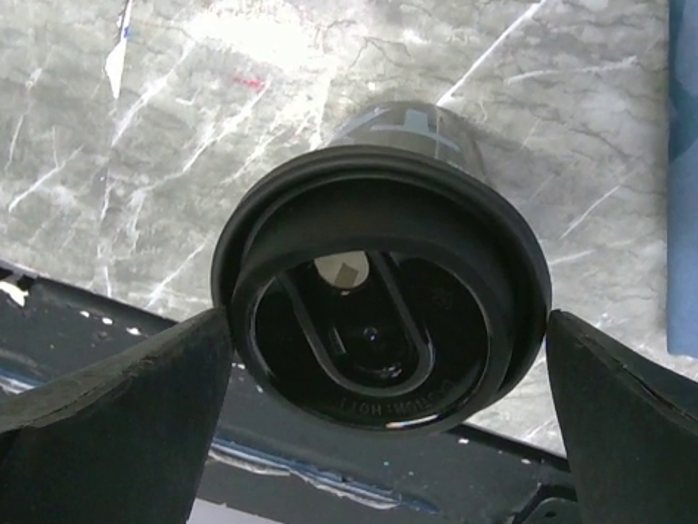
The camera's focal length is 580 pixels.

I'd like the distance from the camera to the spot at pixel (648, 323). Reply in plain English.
It's roughly 25.5 centimeters from the lens.
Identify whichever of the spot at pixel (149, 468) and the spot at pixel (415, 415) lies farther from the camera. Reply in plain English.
The more distant is the spot at pixel (415, 415).
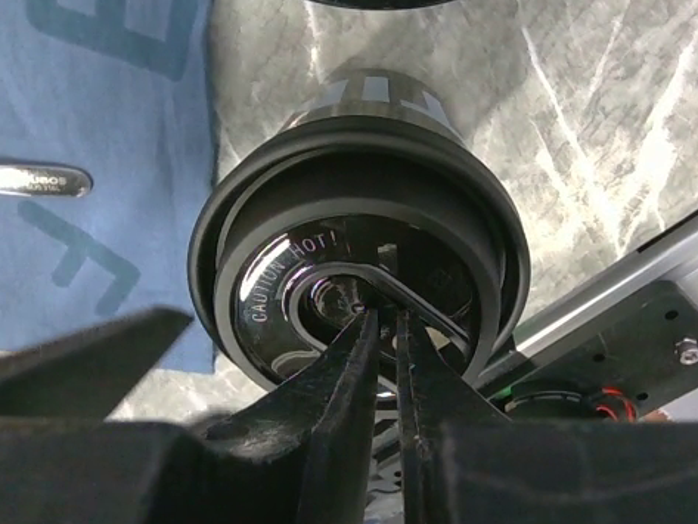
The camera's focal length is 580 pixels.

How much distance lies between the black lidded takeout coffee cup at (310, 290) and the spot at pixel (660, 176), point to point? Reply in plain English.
Looks like 16.8 centimeters.
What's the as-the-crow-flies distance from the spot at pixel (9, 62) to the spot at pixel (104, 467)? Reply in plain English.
It comes to 23.4 centimeters.
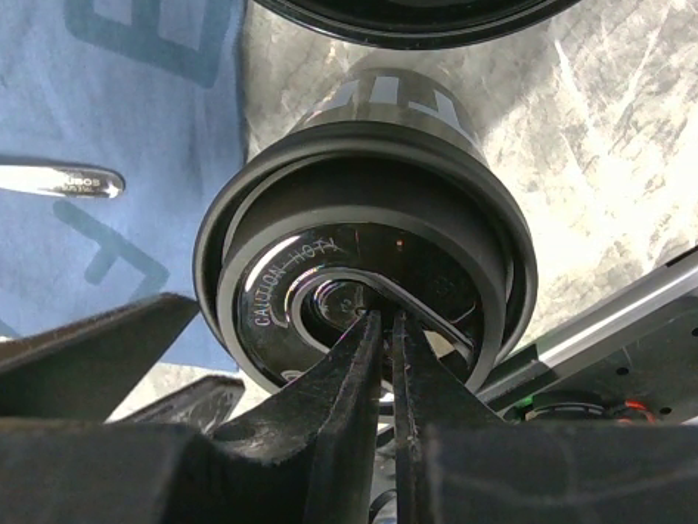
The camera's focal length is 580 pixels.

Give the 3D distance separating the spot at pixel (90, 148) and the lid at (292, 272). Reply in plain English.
15.1 centimeters or so.
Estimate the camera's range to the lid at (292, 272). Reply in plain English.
It's roughly 13.8 centimeters from the lens.
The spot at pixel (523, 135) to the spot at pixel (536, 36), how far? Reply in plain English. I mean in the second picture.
approx 3.8 centimeters
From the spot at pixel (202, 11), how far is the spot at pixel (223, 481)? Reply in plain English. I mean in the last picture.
The distance is about 19.4 centimeters.
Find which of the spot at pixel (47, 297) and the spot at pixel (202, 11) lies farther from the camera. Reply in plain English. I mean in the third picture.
Farther: the spot at pixel (47, 297)
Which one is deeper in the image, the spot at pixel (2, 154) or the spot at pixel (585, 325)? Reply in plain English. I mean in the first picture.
My answer is the spot at pixel (2, 154).
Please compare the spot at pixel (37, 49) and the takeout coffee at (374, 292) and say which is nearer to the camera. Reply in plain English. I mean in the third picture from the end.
The takeout coffee at (374, 292) is closer to the camera.
